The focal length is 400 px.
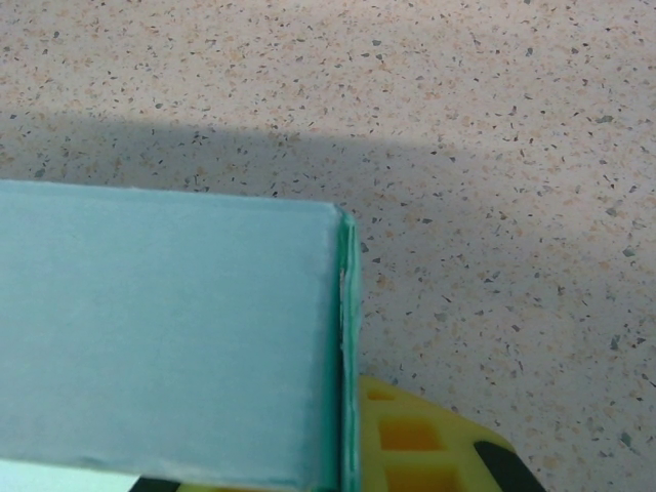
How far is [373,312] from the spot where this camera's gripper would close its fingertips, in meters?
0.064

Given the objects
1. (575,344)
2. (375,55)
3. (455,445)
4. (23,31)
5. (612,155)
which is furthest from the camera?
(23,31)

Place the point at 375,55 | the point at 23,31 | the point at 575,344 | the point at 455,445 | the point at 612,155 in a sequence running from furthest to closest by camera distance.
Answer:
the point at 23,31 → the point at 375,55 → the point at 612,155 → the point at 575,344 → the point at 455,445

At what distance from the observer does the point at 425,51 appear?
19.1 centimetres

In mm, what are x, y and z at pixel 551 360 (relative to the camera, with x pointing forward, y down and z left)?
(144, 40, -80)

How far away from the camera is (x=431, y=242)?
0.161m

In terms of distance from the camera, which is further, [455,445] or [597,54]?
[597,54]

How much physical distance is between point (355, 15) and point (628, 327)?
7.27 inches

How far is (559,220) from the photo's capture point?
0.160m

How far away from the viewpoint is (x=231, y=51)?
0.200 meters

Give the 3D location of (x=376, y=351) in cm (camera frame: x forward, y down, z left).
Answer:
(14.9, 3.8, -1.8)

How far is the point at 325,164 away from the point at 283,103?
3.9 cm

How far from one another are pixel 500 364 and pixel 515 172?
7.9 centimetres

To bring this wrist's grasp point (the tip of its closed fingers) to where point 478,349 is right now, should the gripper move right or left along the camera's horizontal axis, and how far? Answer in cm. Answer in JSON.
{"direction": "right", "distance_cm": 5.3}

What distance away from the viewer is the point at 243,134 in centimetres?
18.4

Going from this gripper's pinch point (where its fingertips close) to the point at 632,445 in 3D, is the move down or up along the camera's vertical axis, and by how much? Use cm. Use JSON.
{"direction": "down", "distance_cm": 3.1}

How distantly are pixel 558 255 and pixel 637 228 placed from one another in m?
0.034

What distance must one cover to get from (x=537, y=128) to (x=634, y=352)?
0.097 m

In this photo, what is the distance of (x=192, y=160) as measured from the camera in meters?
0.181

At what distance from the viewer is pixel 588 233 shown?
0.517ft

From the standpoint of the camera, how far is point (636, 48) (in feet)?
0.602

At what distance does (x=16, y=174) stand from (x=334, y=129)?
5.90 inches

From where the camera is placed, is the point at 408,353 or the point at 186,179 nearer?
the point at 408,353

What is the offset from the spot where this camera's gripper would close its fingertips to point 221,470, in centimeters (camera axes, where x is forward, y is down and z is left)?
(-3.7, -0.4, 1.6)

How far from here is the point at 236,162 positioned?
0.588 ft

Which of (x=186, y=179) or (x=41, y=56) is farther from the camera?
(x=41, y=56)

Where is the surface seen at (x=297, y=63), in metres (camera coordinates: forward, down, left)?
(0.195, -0.091, 0.015)
